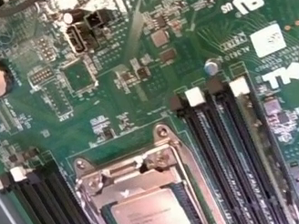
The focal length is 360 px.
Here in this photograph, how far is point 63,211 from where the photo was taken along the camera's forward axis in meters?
0.223

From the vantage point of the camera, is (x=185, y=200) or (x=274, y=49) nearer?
(x=274, y=49)

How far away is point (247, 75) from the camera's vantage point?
0.173 meters

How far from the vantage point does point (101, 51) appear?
0.191 m

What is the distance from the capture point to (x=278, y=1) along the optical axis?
0.527ft

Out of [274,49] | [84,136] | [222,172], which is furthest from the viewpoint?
[84,136]

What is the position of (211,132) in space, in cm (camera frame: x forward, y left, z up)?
(18.2, -3.2, -1.1)

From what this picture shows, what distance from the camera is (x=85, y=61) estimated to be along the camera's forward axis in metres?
0.195

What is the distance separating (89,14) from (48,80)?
49 mm

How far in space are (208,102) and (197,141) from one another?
0.080ft

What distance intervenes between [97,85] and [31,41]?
43 millimetres

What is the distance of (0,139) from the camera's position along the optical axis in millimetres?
227

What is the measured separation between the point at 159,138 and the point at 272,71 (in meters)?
0.067

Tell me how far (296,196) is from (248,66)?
7.2 cm

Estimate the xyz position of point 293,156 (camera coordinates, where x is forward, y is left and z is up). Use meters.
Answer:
(0.177, -0.073, -0.022)

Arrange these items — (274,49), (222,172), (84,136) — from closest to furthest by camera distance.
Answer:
(274,49)
(222,172)
(84,136)

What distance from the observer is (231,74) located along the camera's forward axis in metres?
0.175

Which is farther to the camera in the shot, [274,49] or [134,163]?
[134,163]

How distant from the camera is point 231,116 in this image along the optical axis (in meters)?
0.174

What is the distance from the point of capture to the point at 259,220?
18.9 centimetres

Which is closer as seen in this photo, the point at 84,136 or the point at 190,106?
the point at 190,106

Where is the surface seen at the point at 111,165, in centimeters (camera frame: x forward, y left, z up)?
(20.4, 2.1, -3.1)

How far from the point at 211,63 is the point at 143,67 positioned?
0.037 meters
